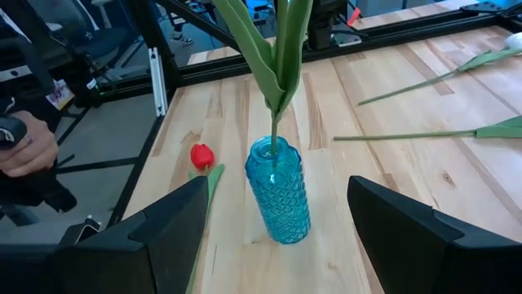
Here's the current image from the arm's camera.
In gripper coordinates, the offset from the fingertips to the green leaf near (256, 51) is 1.2 centimetres left, 5.3 centimetres up and 3.8 centimetres forward.
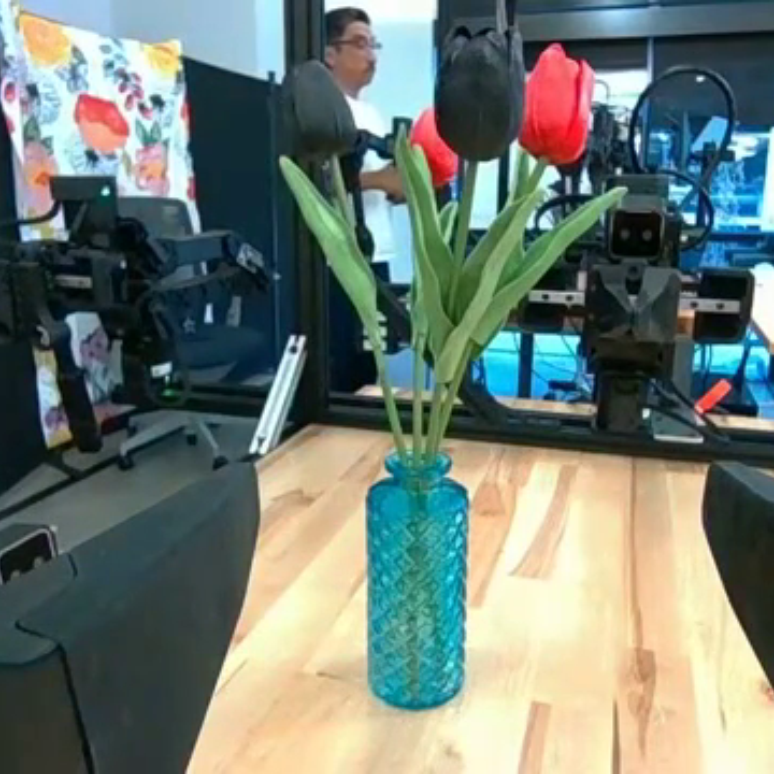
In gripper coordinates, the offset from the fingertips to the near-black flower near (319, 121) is 6.5 centimetres left, 5.5 centimetres up and 25.9 centimetres forward.
